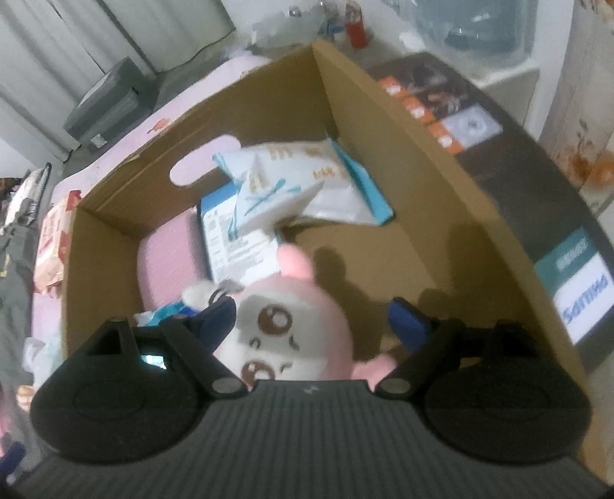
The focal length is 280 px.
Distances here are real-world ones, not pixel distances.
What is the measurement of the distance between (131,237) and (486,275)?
1.103 ft

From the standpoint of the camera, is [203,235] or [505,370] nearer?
[505,370]

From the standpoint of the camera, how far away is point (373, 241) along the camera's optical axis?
23.5cm

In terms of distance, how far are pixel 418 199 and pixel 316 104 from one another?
0.466 feet

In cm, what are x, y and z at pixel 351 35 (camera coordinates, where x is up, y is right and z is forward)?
(99.0, 19.2, 116.6)

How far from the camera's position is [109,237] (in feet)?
0.831

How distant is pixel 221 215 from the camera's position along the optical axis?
0.878 ft

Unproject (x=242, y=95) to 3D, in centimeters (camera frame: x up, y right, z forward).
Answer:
(11.7, -5.9, 21.6)

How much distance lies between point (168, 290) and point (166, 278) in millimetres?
15

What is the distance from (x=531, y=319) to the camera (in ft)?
0.277

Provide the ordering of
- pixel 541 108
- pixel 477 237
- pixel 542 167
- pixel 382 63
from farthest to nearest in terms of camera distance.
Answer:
1. pixel 541 108
2. pixel 382 63
3. pixel 542 167
4. pixel 477 237

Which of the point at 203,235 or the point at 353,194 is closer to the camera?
the point at 353,194

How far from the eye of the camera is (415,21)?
0.437 meters

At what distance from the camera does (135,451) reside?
0.110 feet

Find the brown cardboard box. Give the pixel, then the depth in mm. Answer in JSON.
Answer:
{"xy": [384, 134], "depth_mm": 166}

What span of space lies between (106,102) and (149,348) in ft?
6.293

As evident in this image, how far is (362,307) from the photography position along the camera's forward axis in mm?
215

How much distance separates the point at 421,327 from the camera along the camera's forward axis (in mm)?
92
